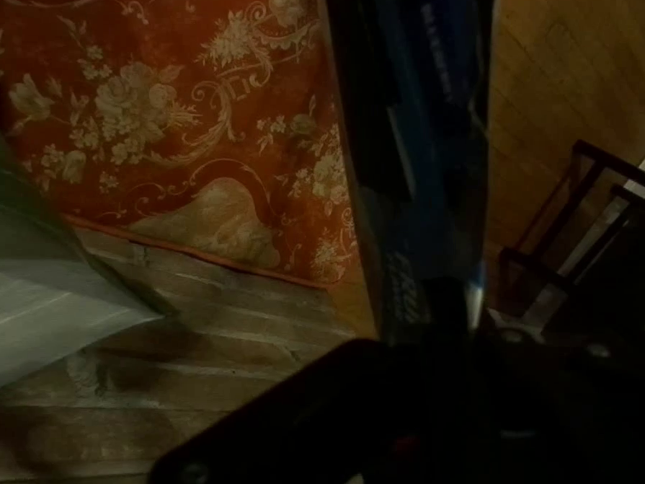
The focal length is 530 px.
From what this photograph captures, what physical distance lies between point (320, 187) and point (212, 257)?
184 millimetres

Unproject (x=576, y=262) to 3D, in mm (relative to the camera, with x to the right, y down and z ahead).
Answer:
(1067, 88, 2162)

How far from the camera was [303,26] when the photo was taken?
643 mm

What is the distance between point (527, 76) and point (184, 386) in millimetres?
1441

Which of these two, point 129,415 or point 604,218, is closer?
point 129,415

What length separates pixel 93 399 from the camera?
16.00 inches

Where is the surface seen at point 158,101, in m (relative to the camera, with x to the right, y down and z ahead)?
(-0.186, -0.160, 0.620)

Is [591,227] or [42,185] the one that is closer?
[42,185]

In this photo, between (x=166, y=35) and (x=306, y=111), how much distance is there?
0.196 m

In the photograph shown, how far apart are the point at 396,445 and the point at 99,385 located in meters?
0.359

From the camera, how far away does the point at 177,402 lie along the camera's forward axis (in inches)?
17.45

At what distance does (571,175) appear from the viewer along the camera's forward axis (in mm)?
1949

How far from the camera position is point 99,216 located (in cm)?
66.0

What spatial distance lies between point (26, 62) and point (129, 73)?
0.095 metres

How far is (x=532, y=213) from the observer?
198.5cm

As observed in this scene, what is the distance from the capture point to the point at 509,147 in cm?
168.6

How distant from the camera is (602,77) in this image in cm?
173.8

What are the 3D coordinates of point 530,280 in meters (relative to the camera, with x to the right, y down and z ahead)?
(0.853, 0.160, 2.113)

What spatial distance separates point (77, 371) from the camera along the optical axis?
1.393 feet

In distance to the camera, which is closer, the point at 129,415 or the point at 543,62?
the point at 129,415

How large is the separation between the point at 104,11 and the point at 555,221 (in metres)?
1.838

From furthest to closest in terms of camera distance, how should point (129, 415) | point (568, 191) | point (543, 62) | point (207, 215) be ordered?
point (568, 191)
point (543, 62)
point (207, 215)
point (129, 415)

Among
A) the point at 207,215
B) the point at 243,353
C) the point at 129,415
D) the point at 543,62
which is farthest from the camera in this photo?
the point at 543,62
